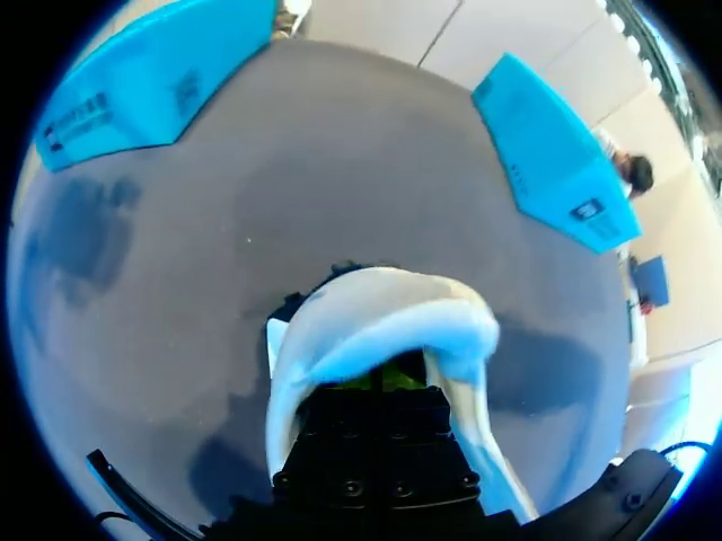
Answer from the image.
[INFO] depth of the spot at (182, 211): 13 centimetres
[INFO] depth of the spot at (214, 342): 12 centimetres
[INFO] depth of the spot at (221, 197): 15 centimetres
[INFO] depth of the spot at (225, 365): 12 centimetres
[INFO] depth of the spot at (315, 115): 20 centimetres
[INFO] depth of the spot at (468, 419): 8 centimetres
